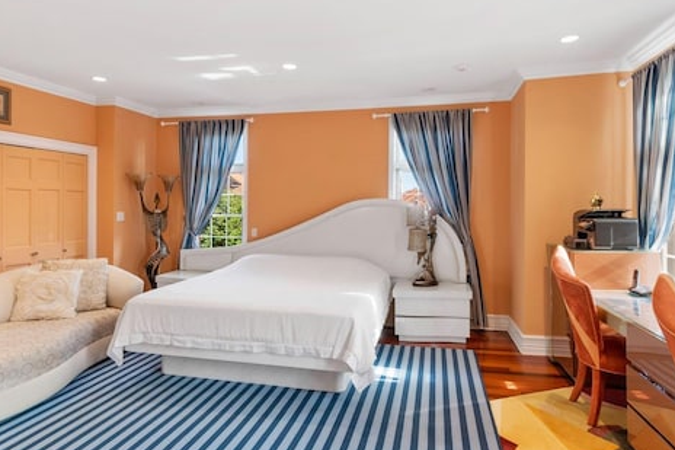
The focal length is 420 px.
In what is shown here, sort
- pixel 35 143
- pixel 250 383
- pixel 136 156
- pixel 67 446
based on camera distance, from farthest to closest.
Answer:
pixel 136 156, pixel 35 143, pixel 250 383, pixel 67 446

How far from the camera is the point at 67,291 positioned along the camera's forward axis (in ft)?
11.7

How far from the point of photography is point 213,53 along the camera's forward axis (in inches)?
134

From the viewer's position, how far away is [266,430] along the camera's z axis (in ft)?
8.40

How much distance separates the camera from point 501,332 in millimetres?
4500

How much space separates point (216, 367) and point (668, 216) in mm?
3470

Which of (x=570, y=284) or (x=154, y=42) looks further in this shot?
(x=154, y=42)

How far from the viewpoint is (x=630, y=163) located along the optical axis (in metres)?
3.60

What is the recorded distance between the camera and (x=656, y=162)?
120 inches

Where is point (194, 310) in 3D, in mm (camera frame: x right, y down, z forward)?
(-1014, 605, 2940)

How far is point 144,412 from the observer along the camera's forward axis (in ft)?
9.10

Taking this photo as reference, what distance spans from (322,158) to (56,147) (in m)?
2.86

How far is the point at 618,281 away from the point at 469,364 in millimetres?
1327

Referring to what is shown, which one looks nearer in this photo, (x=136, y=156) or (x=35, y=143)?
(x=35, y=143)

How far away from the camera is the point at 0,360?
8.52 ft

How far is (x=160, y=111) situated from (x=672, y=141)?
537 centimetres

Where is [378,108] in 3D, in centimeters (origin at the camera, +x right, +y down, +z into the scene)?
(48, -136, 483)

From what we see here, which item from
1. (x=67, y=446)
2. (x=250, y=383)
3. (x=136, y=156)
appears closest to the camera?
(x=67, y=446)

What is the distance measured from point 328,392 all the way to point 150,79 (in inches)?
134

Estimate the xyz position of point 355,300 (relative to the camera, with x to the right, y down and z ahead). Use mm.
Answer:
(130, 541, 2989)

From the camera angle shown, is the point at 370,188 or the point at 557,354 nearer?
the point at 557,354

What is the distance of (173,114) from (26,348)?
3512mm

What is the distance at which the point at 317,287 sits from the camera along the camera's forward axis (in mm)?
3465
